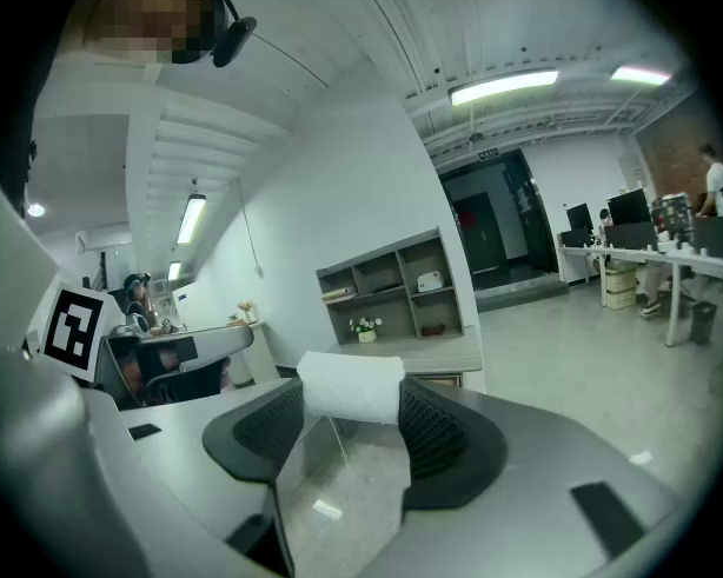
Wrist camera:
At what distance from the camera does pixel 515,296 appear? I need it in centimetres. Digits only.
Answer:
274.0
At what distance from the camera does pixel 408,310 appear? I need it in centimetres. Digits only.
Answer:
111.6
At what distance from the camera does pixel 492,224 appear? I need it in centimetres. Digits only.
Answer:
359.2
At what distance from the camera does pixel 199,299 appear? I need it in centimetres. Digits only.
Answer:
326.6
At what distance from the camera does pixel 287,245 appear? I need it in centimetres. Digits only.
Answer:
150.1
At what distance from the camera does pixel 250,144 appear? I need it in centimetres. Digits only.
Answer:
135.2
